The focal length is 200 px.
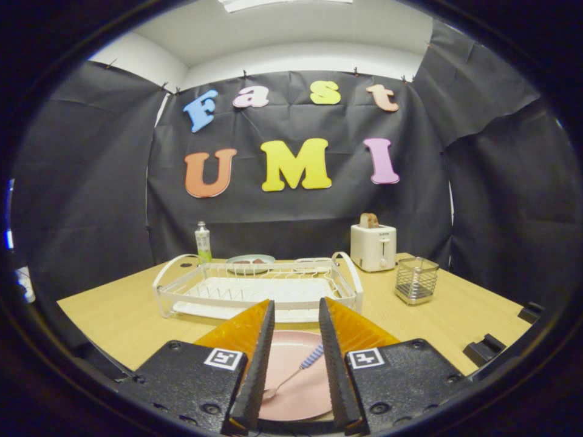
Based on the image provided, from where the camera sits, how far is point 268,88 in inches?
38.12

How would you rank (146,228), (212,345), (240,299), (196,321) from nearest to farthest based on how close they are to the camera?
(212,345), (196,321), (240,299), (146,228)

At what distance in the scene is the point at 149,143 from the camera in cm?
92.1

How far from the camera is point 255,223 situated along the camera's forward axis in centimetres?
95.0

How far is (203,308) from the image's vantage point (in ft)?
1.12

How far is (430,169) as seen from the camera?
862mm

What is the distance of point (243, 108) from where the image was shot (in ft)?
3.18

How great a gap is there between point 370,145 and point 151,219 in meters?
1.33

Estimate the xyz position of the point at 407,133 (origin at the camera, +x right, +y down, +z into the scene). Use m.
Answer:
(0.664, -0.574, 0.885)

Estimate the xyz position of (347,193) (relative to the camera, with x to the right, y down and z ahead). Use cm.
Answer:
(27.1, -13.9, 92.6)

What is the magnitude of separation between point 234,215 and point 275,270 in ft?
1.43

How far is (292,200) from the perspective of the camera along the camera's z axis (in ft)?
3.11

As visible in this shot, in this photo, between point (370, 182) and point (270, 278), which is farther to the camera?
point (370, 182)

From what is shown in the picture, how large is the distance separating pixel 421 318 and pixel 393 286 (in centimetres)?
19.7

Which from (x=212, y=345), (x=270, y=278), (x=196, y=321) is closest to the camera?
(x=212, y=345)

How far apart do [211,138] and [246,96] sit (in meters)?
0.39

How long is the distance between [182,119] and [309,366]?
4.789ft

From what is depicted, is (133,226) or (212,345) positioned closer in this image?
(212,345)

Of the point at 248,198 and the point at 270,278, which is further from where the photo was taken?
the point at 248,198

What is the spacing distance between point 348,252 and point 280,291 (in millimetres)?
543

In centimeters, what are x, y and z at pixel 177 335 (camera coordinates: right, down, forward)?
(-21.3, 24.3, 24.6)

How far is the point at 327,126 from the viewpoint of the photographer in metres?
0.95

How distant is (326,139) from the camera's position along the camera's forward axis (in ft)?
3.12
